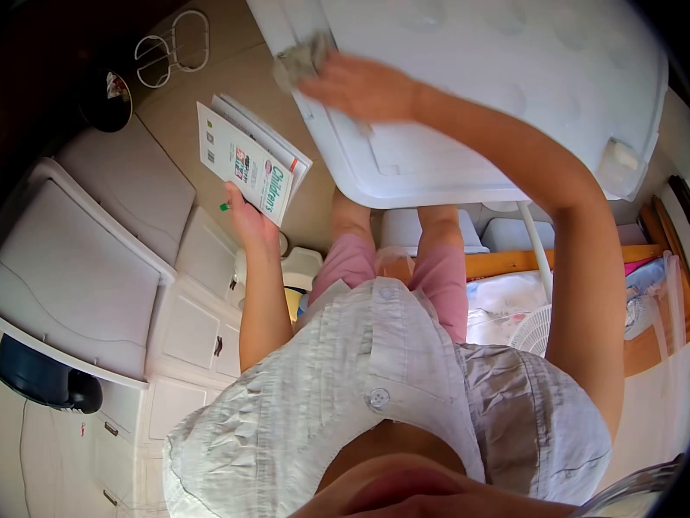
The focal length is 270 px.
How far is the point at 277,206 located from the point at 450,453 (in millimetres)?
365

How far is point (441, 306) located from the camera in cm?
49.9

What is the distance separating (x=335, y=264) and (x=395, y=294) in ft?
1.240

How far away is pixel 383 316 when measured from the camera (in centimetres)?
18.8

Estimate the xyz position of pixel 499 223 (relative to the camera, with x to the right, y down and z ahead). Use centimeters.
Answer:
(73.9, -17.4, 110.6)

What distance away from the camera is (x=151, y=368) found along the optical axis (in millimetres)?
799

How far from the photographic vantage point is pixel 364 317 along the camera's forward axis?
0.669 feet

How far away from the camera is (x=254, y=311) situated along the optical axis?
0.400 metres

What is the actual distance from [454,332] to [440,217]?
27.6 centimetres

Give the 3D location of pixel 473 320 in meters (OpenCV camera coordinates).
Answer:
(0.472, 0.218, 0.866)

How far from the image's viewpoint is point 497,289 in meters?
0.827

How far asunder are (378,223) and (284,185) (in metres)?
0.897

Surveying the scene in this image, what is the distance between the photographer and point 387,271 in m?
0.899

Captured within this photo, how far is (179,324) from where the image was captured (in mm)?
984

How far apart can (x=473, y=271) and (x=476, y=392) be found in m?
0.844

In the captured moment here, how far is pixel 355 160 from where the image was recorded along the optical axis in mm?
434

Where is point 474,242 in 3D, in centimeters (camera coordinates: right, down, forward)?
(52.2, -7.0, 98.0)

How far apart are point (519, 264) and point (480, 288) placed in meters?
0.223
